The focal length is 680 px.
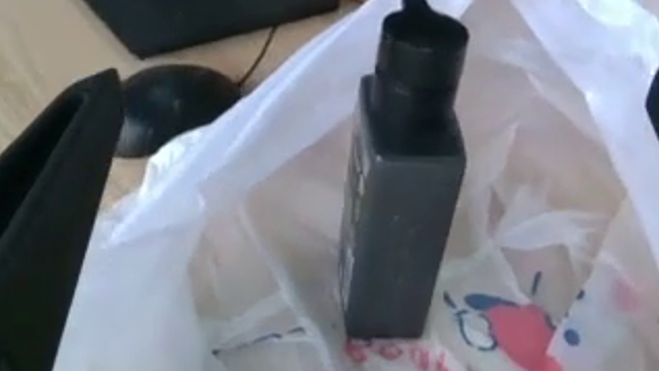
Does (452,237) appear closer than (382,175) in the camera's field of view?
No

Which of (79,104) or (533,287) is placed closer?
(79,104)

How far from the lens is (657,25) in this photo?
26.3 cm

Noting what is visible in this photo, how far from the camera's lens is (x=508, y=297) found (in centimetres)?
32.1

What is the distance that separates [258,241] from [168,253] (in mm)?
63

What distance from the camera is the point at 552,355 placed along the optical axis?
0.299 metres

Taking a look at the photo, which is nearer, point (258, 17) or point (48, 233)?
point (48, 233)

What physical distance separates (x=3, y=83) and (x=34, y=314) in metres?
0.395

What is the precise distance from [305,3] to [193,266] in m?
0.295

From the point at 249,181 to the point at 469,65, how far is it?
134 millimetres

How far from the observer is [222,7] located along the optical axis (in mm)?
507

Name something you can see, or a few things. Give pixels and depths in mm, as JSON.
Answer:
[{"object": "bag", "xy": [591, 54], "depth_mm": 290}, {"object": "bottle", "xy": [403, 191], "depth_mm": 240}]

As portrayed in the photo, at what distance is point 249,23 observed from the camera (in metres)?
0.494

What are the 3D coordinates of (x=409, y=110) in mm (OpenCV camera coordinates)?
(28, -26, 235)

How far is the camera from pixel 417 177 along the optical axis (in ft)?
0.774

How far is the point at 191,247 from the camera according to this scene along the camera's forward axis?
272 millimetres

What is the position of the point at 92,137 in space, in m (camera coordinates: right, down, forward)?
(-0.037, -0.008, 0.106)

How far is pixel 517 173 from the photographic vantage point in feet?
1.220
